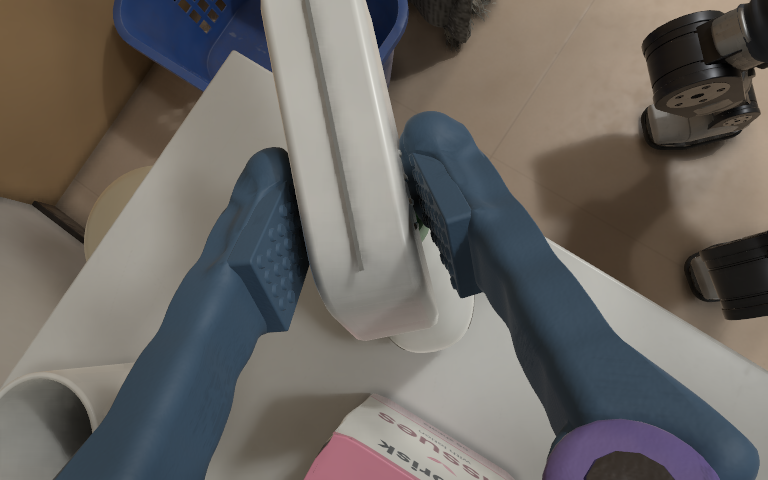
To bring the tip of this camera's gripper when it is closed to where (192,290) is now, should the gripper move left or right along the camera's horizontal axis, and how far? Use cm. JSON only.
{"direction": "left", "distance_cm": 3.1}

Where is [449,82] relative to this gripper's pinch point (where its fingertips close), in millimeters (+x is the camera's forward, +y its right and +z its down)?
(1097, 162, -360)

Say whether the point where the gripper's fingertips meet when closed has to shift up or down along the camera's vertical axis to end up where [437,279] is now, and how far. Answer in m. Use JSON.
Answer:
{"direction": "down", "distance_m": 0.032}

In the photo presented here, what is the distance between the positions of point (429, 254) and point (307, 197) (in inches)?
3.76

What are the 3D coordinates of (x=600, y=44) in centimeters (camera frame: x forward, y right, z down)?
(119.1, 49.9, -45.0)

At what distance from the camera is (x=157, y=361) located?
0.087 m

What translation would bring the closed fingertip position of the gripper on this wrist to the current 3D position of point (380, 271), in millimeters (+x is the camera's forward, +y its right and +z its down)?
(-25, 5, 22)

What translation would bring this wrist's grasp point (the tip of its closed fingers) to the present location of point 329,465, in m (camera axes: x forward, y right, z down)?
(0.107, -0.019, 0.121)

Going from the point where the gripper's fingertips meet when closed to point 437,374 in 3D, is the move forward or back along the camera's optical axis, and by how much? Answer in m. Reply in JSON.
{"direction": "forward", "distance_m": 0.227}

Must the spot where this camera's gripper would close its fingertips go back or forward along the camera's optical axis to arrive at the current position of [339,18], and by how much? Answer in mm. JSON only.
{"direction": "back", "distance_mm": 20}

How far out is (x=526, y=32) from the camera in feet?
4.008

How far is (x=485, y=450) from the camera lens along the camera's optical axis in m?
0.350

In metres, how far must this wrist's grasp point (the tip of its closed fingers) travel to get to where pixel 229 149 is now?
0.305

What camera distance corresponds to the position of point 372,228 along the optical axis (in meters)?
0.109

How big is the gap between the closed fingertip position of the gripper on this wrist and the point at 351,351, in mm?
257

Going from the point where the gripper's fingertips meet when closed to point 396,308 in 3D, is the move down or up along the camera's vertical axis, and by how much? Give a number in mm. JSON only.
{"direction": "down", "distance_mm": 31}

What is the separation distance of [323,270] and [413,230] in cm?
2.1

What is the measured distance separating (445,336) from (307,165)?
158 mm

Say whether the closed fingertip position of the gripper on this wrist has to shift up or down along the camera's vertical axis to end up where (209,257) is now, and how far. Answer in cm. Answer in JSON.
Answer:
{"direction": "down", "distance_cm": 1.9}

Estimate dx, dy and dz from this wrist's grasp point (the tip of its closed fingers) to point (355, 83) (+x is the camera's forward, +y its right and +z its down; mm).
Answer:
(-22, 0, -19)
